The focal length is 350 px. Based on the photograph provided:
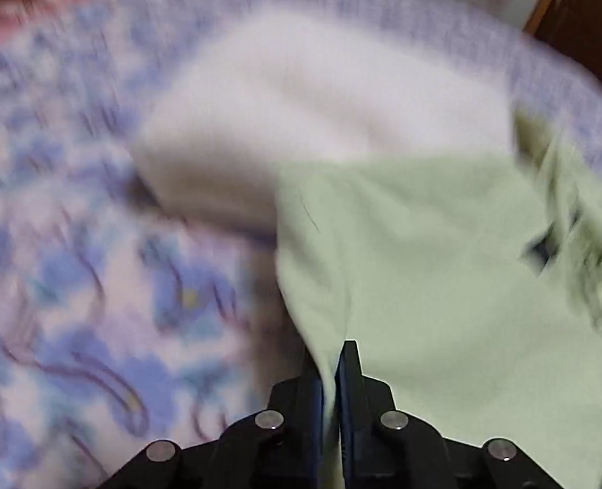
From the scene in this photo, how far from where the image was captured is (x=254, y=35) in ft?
0.730

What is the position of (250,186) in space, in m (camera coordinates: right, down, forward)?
(-0.027, -0.031, 0.182)

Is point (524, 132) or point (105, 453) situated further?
point (524, 132)

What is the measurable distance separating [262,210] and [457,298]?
0.369 ft

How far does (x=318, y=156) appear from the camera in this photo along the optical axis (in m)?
0.183

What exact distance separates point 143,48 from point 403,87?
0.319m

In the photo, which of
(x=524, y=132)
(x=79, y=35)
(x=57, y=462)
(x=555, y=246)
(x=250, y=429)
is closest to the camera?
(x=250, y=429)

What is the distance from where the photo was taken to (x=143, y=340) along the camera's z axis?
0.527 ft

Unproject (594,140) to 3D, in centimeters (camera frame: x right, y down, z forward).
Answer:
(55.1, -21.1, 46.5)

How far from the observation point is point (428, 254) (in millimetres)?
156

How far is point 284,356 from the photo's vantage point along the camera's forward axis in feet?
0.547

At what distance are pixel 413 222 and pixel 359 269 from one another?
0.039 m

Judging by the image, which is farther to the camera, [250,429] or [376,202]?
[376,202]

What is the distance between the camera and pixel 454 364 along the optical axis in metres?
0.140

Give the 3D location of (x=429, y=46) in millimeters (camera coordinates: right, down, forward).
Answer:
(223, -358, 520)

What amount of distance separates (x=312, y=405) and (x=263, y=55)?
0.210 m

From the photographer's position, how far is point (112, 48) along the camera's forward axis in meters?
0.343

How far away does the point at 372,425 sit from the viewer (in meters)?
0.077

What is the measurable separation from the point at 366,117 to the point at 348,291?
118 millimetres

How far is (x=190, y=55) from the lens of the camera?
0.344 m

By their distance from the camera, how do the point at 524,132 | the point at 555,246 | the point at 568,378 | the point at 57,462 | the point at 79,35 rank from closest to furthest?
the point at 57,462 < the point at 568,378 < the point at 555,246 < the point at 524,132 < the point at 79,35

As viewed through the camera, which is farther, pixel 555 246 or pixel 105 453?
pixel 555 246

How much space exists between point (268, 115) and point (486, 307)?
154 millimetres
